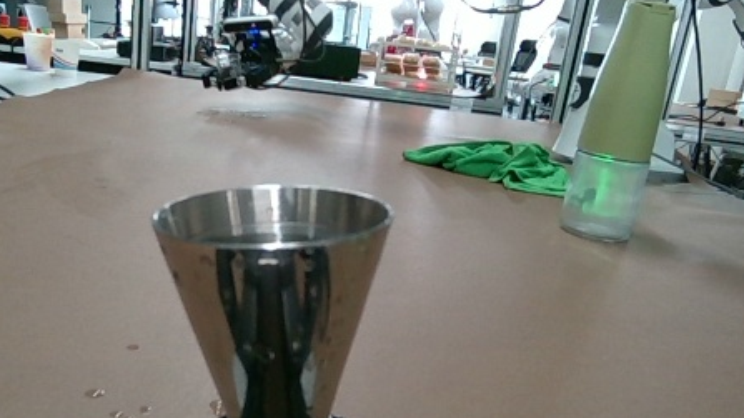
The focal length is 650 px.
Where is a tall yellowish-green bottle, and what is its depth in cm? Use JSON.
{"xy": [603, 200], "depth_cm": 64.5}
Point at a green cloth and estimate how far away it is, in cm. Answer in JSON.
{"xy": [521, 167], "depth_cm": 90.1}
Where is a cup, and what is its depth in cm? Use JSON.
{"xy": [37, 44], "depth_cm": 160.6}
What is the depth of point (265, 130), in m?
1.064
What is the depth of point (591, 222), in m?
0.655
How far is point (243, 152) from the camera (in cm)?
86.9
